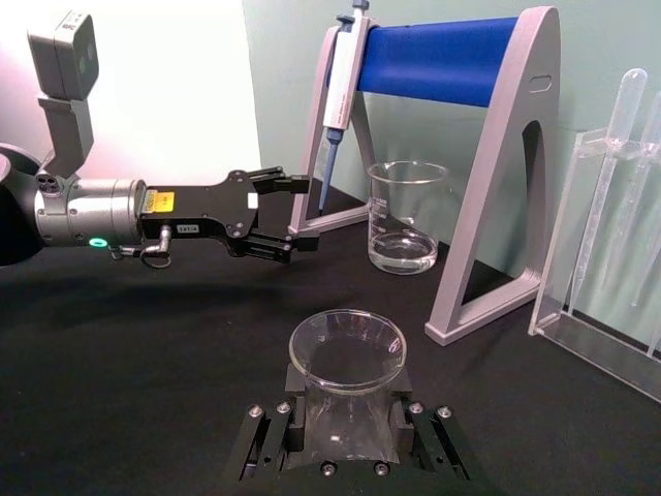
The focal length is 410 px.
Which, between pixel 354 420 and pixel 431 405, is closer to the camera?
pixel 354 420

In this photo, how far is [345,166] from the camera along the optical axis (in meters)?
0.73

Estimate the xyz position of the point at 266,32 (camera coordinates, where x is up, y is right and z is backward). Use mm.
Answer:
(447, -127, -838)

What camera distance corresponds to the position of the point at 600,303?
0.39 metres

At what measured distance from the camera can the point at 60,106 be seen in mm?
254

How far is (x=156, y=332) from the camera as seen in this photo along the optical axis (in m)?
0.40

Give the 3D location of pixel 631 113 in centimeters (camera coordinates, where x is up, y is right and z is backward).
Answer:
(9.6, 21.5, -28.5)

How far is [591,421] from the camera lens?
0.966ft

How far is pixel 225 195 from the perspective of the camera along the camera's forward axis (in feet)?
1.16

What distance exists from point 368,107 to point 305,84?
201mm

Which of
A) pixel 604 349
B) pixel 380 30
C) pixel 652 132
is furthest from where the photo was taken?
pixel 380 30

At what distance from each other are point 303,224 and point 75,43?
0.38m

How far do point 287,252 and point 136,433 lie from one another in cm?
17.3

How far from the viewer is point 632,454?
270mm

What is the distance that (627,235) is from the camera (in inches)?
13.54

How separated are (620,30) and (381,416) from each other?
0.37m

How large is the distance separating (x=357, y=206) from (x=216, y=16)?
0.55m

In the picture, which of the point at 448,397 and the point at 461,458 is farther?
the point at 448,397

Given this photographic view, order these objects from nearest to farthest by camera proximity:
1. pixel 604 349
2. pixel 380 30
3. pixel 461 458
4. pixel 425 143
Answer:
pixel 461 458
pixel 604 349
pixel 380 30
pixel 425 143

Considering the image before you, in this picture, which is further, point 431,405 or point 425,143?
point 425,143

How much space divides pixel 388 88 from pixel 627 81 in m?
0.21

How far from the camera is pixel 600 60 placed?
34.2 cm

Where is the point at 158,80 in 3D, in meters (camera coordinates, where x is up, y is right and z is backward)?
(0.366, -0.369, -0.878)
